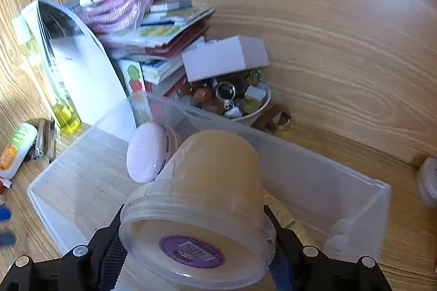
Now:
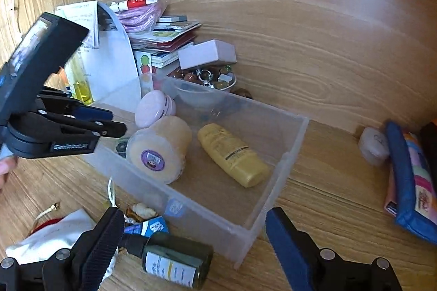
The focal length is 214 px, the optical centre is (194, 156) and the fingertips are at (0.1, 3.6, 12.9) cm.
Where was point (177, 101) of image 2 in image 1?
[185, 131]
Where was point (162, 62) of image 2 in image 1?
[159, 75]
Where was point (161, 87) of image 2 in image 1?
[160, 111]
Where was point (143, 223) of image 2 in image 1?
out of view
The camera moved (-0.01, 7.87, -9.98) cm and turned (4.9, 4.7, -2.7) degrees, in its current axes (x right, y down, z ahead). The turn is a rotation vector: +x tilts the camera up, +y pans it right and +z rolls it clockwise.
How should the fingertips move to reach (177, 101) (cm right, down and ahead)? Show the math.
Same point in image 1: (185, 131)
Lens distortion: small
Without the rotation = (185, 131) rotated by (-4.9, -4.7, 2.7) degrees = (168, 149)
Parallax in y = 149 − 101 = 48 px
Pixels from centre = 149 − 156 = -7 px
Depth = (focal length × move down − pixels from centre × move ahead) ÷ parallax = (214 × 7.87 − (-7) × (-9.98)) ÷ 48 = (1684.18 − 69.86) ÷ 48 = 1614.32 ÷ 48 = 33.6 cm
Right of the camera ≈ -2.7 cm
Down from the camera ≈ -8.8 cm
From the fingertips = (right, down, depth) − fingertips = (-2.7, -8.8, 33.6) − (0.1, 3.6, 12.9) = (-2.8, -12.4, 20.7) cm
Between the fingers? no
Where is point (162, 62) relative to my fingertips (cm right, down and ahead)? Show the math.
Same point in image 1: (159, 75)
Lens distortion: too large to triangulate
Estimated depth ≈ 30.8 cm
Right of the camera ≈ -4.9 cm
Down from the camera ≈ -14.6 cm
From the fingertips = (right, down, depth) − fingertips = (-4.9, -14.6, 30.8) − (0.1, 3.6, 12.9) = (-5.0, -18.2, 17.9) cm
Between the fingers? no
